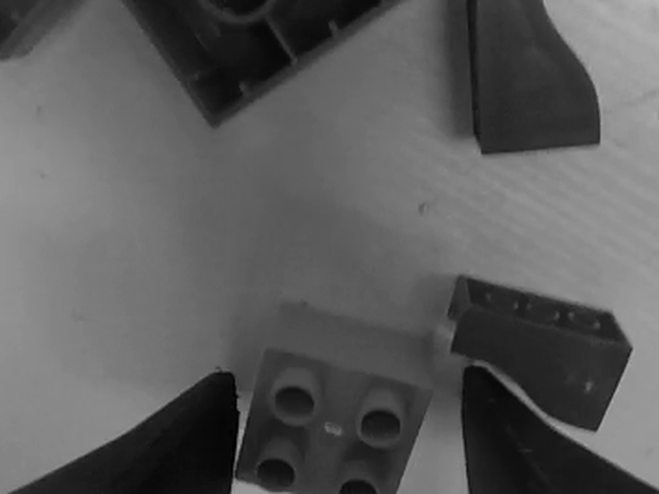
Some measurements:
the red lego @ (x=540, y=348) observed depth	127 millimetres
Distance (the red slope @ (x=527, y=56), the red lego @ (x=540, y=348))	50 millimetres
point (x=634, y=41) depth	122 millimetres
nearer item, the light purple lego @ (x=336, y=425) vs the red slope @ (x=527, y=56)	the red slope
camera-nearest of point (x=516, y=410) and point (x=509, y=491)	point (x=509, y=491)
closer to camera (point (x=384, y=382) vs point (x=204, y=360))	point (x=384, y=382)
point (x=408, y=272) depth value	141 millimetres
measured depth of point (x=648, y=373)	142 millimetres
